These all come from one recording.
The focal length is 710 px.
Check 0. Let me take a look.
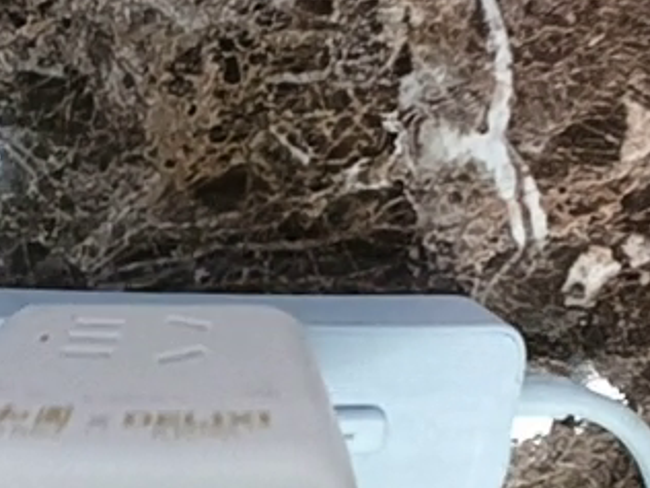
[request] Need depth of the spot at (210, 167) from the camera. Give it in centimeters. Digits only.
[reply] 15.0
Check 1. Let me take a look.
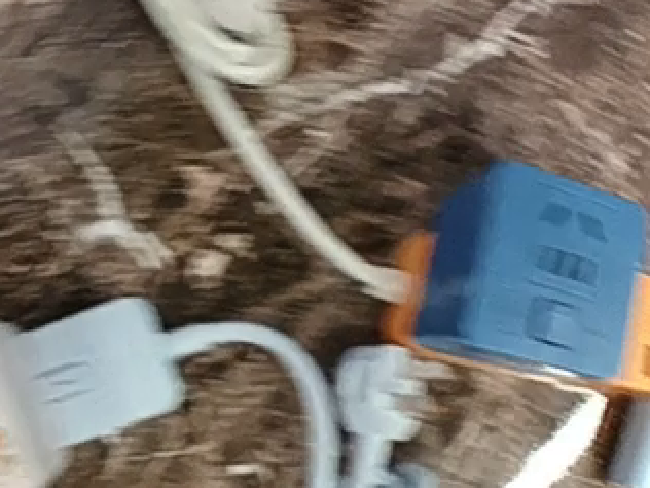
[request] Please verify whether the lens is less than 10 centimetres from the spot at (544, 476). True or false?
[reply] false
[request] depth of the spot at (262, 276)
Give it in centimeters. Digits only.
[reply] 28.6
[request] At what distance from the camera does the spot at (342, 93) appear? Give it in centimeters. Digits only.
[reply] 30.7
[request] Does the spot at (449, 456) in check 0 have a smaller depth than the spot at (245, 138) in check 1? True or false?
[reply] true
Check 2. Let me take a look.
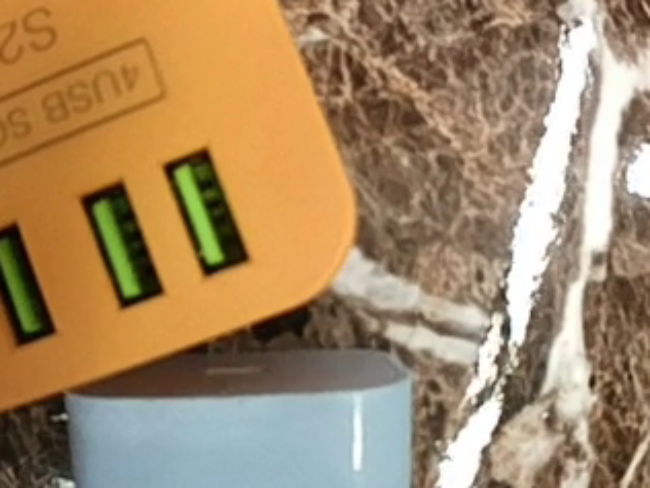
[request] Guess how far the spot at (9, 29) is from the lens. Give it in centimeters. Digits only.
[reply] 6.8
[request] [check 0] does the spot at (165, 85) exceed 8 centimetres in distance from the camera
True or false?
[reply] true
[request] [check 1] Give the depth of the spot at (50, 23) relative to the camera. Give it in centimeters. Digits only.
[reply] 28.8
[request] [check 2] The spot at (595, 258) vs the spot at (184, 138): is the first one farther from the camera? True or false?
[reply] true
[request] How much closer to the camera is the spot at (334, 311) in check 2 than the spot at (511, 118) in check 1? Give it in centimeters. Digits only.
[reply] 21.8
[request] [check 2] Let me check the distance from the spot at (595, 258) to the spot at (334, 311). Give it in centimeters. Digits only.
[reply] 4.3
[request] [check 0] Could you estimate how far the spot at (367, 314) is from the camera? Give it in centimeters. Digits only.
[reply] 14.1
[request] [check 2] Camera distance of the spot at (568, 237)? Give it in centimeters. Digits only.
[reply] 10.7
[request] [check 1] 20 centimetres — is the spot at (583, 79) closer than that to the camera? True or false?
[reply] false
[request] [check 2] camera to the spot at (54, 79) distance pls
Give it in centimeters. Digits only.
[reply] 6.9
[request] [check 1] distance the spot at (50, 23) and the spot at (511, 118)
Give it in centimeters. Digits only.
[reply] 21.6
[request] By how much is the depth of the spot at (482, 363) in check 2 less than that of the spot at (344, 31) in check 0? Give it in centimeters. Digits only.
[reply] 4.1
